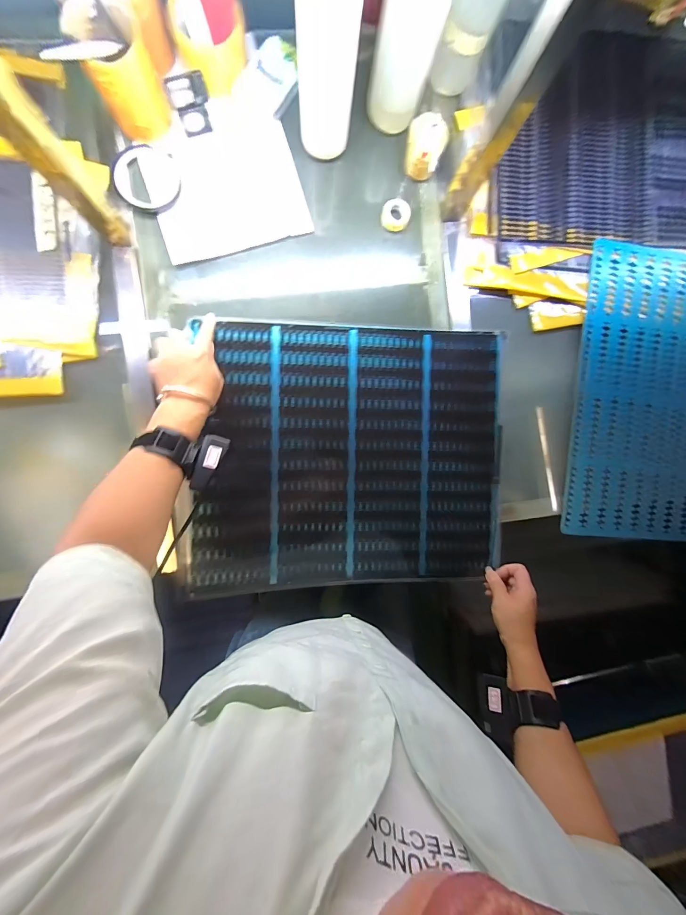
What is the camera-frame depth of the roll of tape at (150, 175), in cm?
47.2
